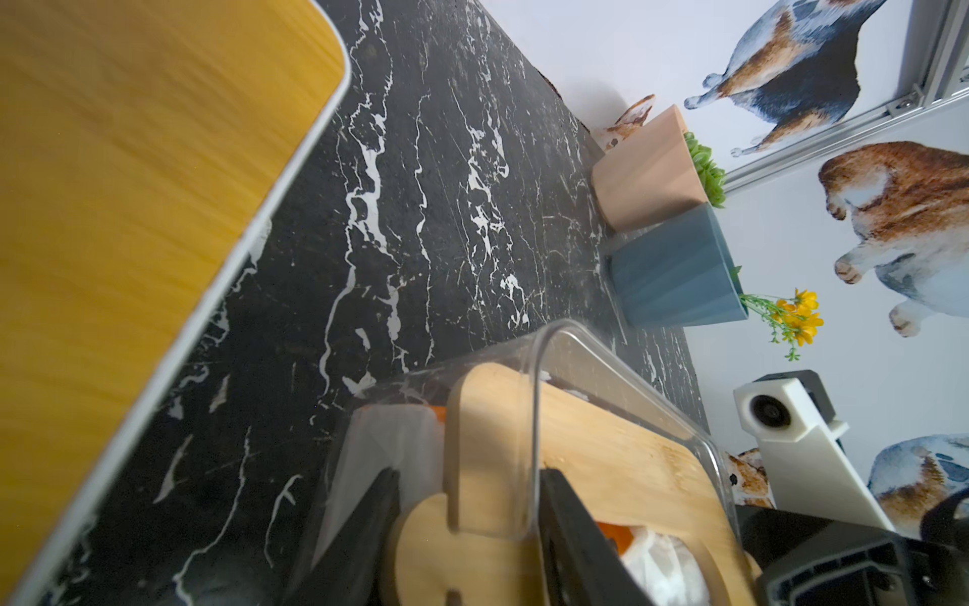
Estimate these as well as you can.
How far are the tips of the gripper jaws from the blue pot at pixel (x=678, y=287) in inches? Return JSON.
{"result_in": 14.7}
